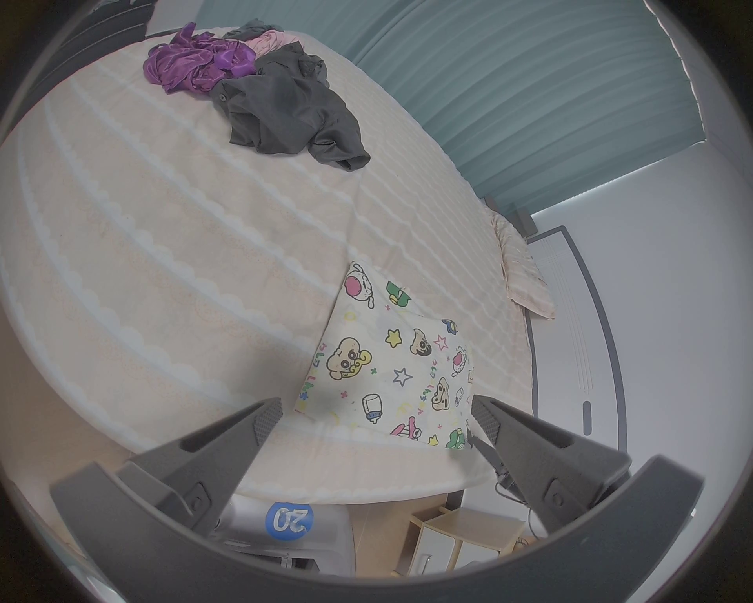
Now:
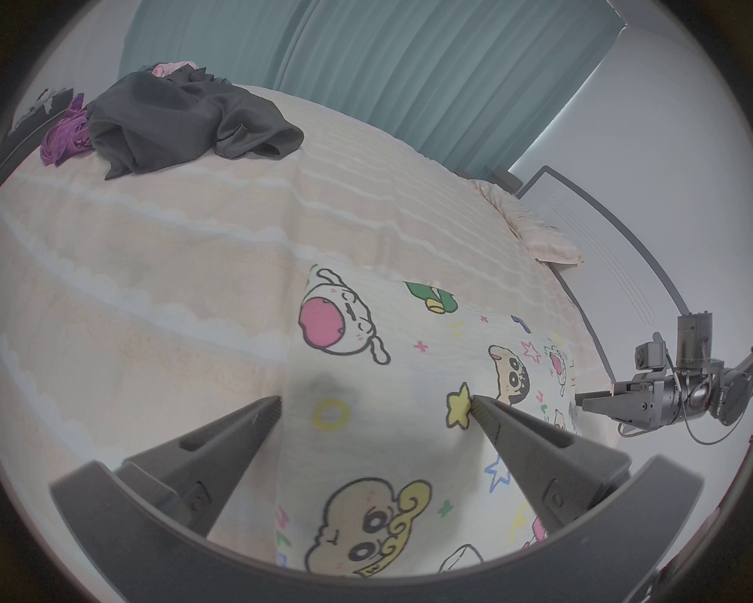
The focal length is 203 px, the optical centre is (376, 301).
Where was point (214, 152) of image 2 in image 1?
[309, 150]
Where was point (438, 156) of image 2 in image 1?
[473, 178]
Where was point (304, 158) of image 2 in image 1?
[364, 174]
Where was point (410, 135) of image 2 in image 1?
[458, 150]
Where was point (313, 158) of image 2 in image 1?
[370, 173]
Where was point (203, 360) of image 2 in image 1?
[304, 286]
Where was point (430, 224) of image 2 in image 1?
[427, 249]
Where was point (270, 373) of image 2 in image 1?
[328, 300]
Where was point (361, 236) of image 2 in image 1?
[381, 248]
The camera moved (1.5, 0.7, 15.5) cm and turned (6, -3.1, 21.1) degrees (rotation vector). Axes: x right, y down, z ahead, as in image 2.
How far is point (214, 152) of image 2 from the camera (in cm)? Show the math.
Match in image 1: (309, 150)
Lens distortion: too large to triangulate
Depth ≈ 16.9 cm
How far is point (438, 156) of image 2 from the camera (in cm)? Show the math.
Match in image 1: (473, 178)
Lens distortion: too large to triangulate
Depth ≈ 124.3 cm
